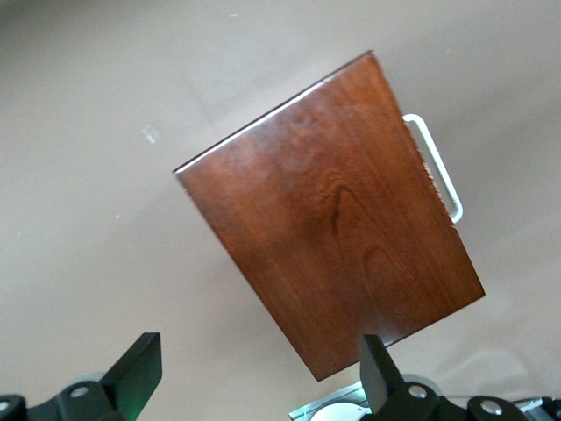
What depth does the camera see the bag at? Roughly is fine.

no bag visible

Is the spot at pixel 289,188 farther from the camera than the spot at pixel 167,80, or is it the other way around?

the spot at pixel 167,80

